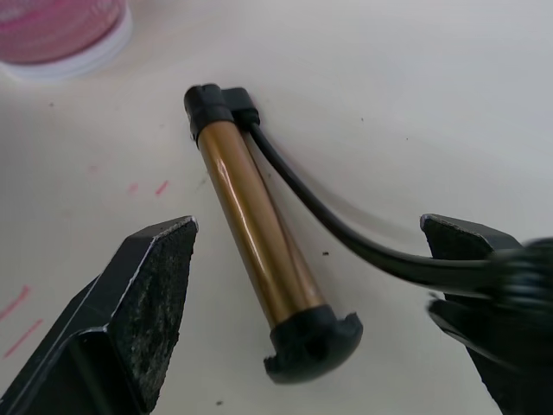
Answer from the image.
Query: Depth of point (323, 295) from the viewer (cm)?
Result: Approx. 17.5 centimetres
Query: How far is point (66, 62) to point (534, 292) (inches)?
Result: Approx. 13.2 inches
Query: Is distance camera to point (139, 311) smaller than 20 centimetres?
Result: Yep
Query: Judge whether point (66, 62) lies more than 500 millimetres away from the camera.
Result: Nope
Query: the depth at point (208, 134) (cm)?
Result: Approx. 20.5 centimetres
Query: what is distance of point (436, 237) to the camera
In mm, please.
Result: Approx. 96 millimetres
